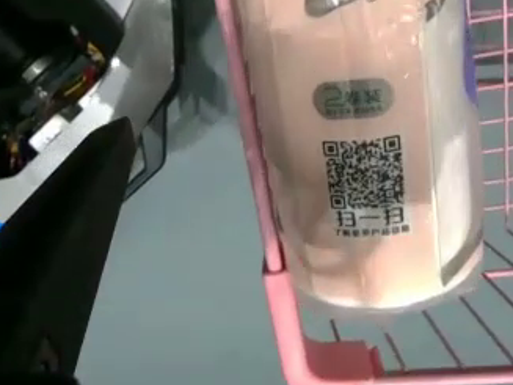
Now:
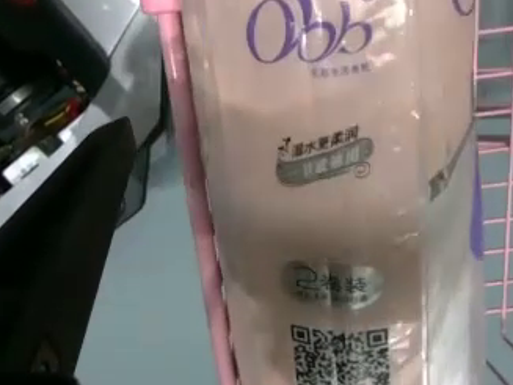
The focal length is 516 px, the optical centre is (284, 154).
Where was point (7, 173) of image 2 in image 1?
[32, 142]
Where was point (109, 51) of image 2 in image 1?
[122, 13]
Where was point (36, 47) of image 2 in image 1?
[53, 16]
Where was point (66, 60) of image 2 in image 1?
[82, 27]
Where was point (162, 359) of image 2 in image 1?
[189, 316]
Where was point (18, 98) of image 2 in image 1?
[37, 69]
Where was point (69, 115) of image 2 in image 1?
[87, 84]
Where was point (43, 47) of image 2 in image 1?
[59, 15]
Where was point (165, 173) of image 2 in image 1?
[181, 135]
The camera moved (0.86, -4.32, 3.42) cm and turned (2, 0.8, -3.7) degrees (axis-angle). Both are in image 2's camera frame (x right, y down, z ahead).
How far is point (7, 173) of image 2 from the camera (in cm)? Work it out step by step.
Match in image 1: (32, 142)
Lens distortion: small
Corrected for the turn = (32, 142) rotated by (-2, -0.8, 3.7) degrees = (24, 143)
Shift in y = 143 − 173 = -30 px
Pixels from centre = 143 − 154 = -11 px
Depth = (focal length × move down − pixels from centre × move ahead) ÷ shift = (516 × (-4.32) − (-11) × 3.42) ÷ (-30) = (-2229.12 − (-37.62)) ÷ (-30) = -2191.5 ÷ (-30) = 73.0 cm
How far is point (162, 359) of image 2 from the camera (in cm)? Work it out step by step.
Match in image 1: (189, 316)
Lens distortion: small
Corrected for the turn = (189, 316) rotated by (-2, -0.8, 3.7) degrees = (169, 330)
Shift in y = 330 − 359 = -29 px
Pixels from centre = 330 − 154 = 176 px
Depth = (focal length × move down − pixels from centre × move ahead) ÷ shift = (516 × (-4.32) − 176 × 3.42) ÷ (-29) = (-2229.12 − 601.92) ÷ (-29) = -2831.04 ÷ (-29) = 97.6 cm
